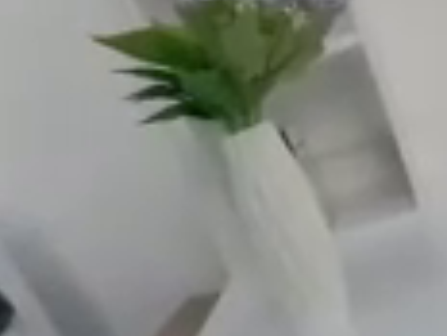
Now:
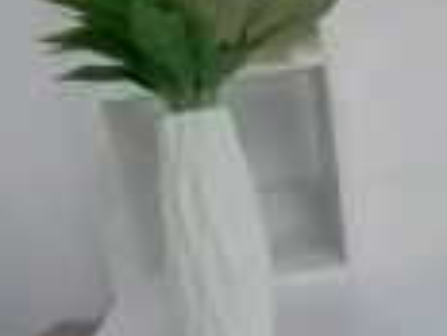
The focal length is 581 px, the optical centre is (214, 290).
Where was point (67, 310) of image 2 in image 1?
[191, 288]
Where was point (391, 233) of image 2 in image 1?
out of view
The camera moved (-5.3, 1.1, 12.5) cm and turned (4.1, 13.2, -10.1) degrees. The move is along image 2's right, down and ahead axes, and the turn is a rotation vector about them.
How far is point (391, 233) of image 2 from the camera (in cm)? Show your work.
Match in image 1: out of view, so can't triangulate
Depth ≈ 82.2 cm
